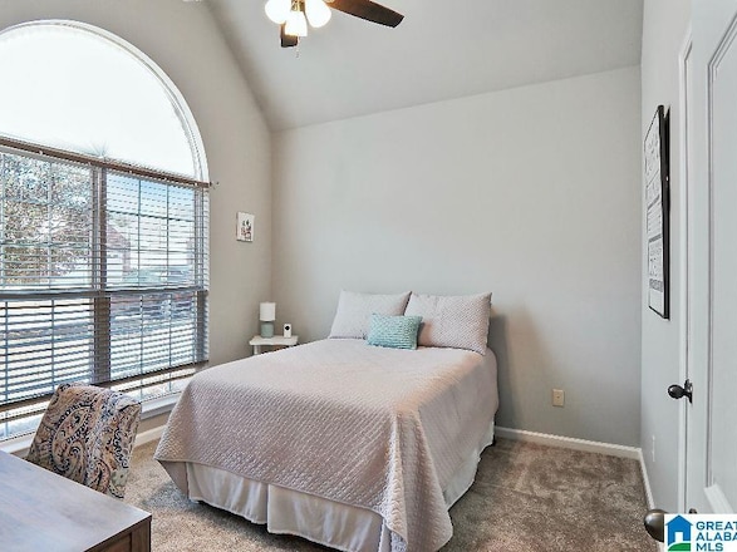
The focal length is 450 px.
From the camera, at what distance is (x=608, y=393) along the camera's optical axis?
3.12 metres

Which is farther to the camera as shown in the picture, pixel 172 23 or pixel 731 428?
pixel 172 23

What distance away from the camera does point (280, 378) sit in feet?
7.51

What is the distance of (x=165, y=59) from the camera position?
3.29 metres

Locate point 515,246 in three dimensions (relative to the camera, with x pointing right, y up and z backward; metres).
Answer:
(1.11, 0.22, -3.39)

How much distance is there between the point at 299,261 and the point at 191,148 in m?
1.38

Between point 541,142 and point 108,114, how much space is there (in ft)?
10.1

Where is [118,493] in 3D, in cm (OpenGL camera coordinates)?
(-72, -63, -128)

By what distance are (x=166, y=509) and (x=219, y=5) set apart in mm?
3609

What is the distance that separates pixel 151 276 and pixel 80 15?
67.9 inches

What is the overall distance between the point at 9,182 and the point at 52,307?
753mm

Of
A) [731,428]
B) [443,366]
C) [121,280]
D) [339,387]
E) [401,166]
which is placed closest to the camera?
[731,428]

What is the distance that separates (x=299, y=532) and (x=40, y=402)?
1779 millimetres

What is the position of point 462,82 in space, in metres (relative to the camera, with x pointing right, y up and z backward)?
(0.73, 1.51, -3.48)

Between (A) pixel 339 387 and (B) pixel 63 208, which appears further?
(B) pixel 63 208

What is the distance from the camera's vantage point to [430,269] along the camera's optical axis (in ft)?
12.2

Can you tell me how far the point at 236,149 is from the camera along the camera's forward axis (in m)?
3.99

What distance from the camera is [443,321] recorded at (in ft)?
10.6

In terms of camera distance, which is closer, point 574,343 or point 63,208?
point 63,208

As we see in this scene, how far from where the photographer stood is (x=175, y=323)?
3.51m

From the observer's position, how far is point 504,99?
343cm

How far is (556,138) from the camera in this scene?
3.25 meters

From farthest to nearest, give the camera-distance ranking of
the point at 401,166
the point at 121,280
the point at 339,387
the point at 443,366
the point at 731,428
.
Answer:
the point at 401,166 > the point at 121,280 > the point at 443,366 > the point at 339,387 > the point at 731,428
